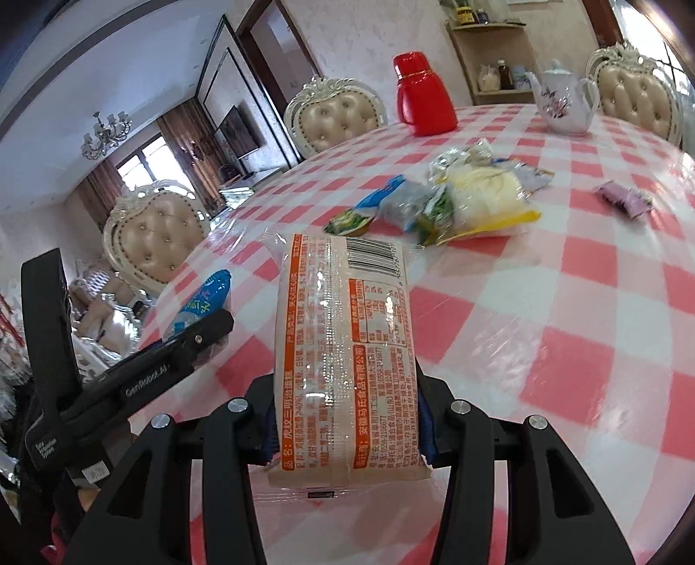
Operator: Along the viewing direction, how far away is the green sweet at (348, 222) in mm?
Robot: 312
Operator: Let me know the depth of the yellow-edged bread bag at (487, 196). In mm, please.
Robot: 190
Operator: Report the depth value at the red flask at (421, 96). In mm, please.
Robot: 513
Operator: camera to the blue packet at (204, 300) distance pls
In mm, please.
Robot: 176
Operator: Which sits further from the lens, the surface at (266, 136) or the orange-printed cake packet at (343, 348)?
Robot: surface at (266, 136)
